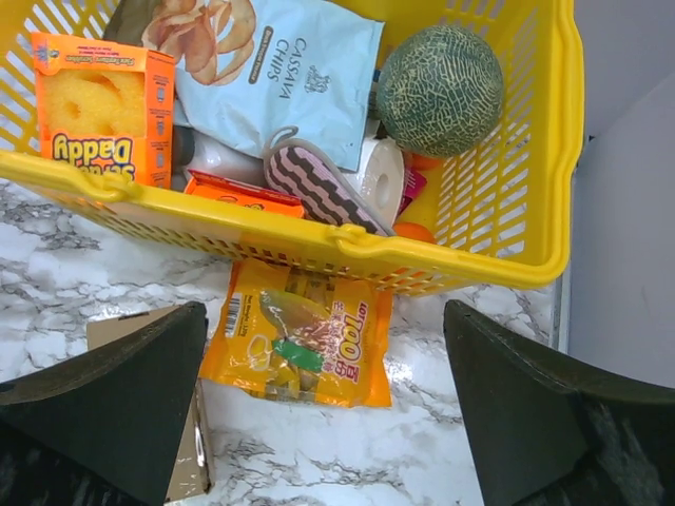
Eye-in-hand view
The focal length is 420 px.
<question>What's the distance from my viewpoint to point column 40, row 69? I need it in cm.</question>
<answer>33.4</answer>
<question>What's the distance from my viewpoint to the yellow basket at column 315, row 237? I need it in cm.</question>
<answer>27.0</answer>
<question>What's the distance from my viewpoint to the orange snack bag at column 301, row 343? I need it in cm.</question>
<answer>40.5</answer>
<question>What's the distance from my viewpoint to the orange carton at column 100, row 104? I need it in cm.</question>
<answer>33.9</answer>
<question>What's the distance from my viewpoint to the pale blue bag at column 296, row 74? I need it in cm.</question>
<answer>40.5</answer>
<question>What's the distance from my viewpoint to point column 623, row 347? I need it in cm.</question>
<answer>45.3</answer>
